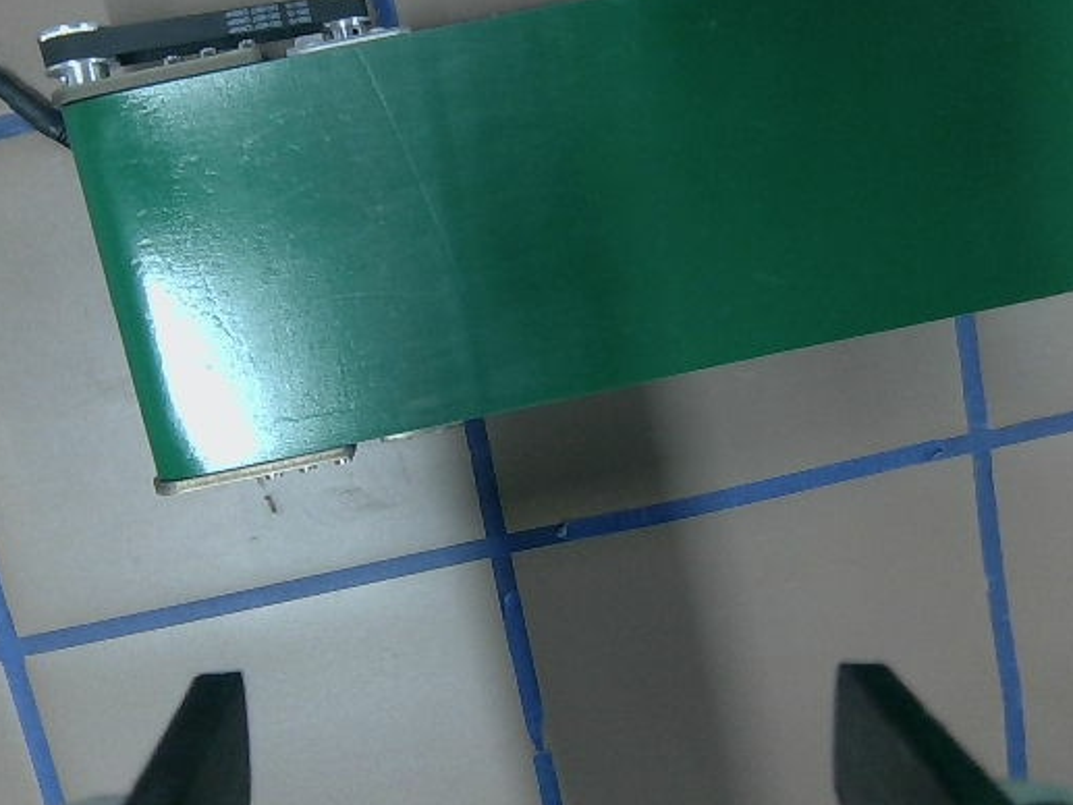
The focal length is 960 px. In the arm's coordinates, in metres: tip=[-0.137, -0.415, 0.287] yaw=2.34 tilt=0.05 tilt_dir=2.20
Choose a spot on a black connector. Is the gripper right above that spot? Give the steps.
Black connector: at (25, 100)
Spot straight below the gripper: (463, 422)
Offset right in the image: about -0.184 m
Offset up in the image: about 0.136 m
Image right, in the arm's axes = (cos(yaw), sin(yaw)) = (cos(2.34), sin(2.34)) = (-0.696, 0.718)
Image up, in the arm's axes = (-sin(yaw), cos(yaw)) = (-0.718, -0.696)
Move = offset right * image right + offset up * image up = -0.184 * (-0.696, 0.718) + 0.136 * (-0.718, -0.696) = (0.030, -0.227) m
New position = tip + move = (-0.137, -0.415) + (0.030, -0.227) = (-0.107, -0.642) m
Length of the move = sqrt(0.030^2 + (-0.227)^2) = 0.229 m
Lined up (within 0.02 m)? 0.229 >= 0.02, so no
